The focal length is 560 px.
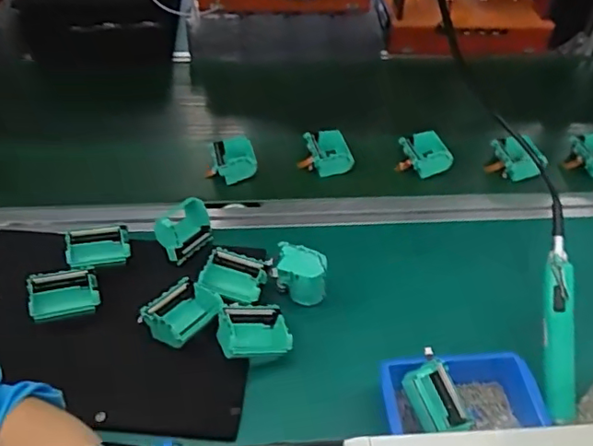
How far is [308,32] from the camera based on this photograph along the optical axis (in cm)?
107.5

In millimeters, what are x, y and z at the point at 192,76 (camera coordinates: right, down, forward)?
(-205, -289, 1106)

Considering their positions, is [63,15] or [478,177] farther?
[63,15]

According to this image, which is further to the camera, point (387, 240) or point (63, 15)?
point (63, 15)

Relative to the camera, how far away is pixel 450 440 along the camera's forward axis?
1.428 ft

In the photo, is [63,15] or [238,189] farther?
[63,15]

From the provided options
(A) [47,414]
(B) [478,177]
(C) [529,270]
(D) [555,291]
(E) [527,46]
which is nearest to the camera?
(A) [47,414]

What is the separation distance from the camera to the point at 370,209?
0.785 meters

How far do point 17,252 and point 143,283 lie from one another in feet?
0.531

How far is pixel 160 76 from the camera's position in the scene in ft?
3.318

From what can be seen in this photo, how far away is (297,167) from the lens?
0.858 m

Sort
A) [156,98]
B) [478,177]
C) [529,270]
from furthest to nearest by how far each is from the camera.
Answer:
[156,98] > [478,177] > [529,270]

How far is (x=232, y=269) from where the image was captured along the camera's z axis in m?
0.662

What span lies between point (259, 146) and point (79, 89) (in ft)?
1.365

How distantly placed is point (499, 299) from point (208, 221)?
378mm

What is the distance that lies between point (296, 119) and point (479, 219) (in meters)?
0.555

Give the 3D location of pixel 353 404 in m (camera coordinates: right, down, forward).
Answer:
(0.061, 0.194, 0.600)

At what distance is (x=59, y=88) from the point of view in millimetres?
1059

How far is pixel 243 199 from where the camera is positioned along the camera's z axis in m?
0.827

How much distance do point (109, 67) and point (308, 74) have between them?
1.281ft

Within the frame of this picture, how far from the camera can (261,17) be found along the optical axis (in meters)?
1.051

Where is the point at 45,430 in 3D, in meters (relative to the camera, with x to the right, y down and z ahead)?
(-0.179, 0.148, 0.398)

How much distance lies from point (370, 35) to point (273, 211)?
0.501 meters
